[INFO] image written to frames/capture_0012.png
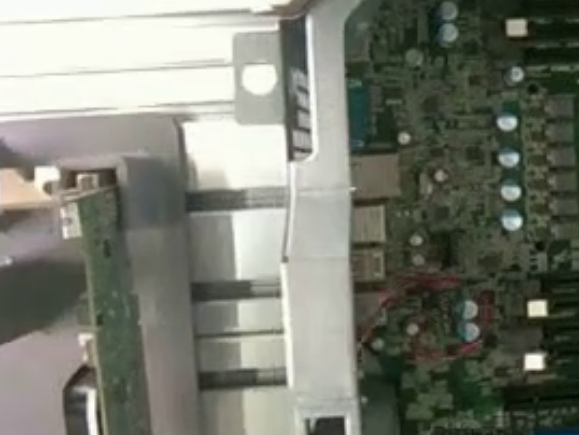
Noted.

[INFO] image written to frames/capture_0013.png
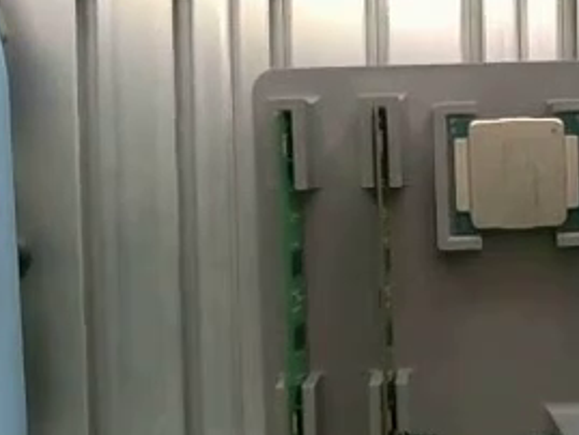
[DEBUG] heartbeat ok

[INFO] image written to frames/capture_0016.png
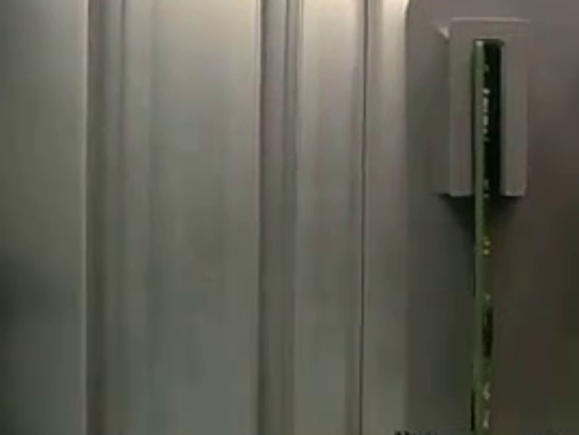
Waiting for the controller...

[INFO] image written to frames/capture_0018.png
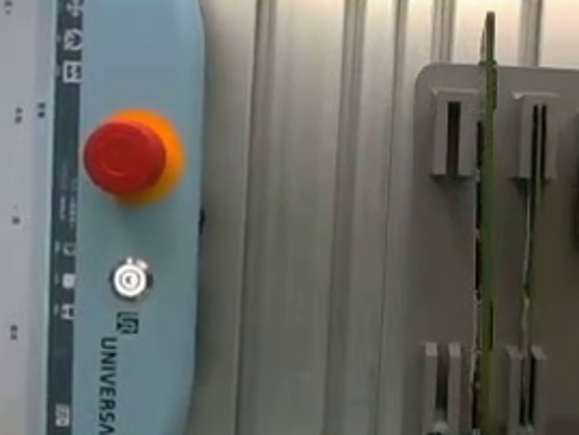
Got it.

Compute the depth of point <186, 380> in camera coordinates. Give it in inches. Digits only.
14.4
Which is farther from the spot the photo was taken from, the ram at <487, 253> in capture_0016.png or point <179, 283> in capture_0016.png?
point <179, 283> in capture_0016.png
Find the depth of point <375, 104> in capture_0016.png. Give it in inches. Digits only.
7.7
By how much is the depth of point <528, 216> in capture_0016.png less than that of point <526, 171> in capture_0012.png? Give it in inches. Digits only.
6.4
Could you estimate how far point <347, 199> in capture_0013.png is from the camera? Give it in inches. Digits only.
13.7
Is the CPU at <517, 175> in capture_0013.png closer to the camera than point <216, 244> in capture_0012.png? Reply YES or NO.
YES.
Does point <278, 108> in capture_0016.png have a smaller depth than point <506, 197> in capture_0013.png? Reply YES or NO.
YES.
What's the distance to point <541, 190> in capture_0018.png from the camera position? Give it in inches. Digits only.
14.3
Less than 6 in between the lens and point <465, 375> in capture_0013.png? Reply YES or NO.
NO.
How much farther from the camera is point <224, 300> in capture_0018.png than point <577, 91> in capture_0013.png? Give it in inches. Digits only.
2.4
